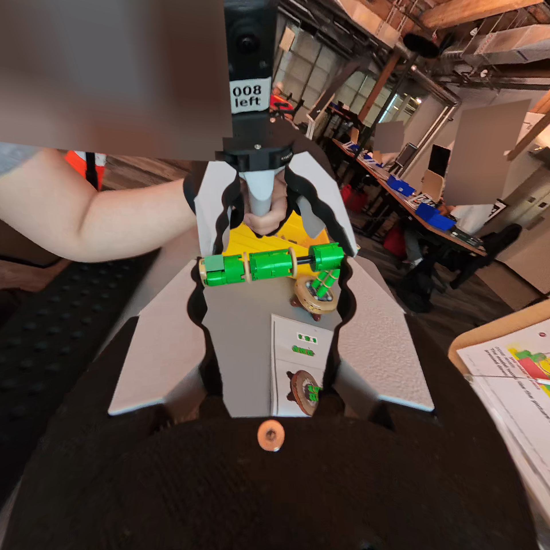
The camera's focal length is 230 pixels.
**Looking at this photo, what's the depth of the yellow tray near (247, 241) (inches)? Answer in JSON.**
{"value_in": 20.0}

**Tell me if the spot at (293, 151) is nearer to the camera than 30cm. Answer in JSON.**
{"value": true}

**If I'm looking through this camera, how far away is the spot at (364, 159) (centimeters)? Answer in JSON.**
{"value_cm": 352.2}

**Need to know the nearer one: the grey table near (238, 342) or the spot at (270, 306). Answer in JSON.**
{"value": "grey table near (238, 342)"}

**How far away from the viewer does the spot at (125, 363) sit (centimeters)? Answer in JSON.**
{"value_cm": 7.0}

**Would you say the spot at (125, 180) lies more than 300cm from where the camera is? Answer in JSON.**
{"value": false}

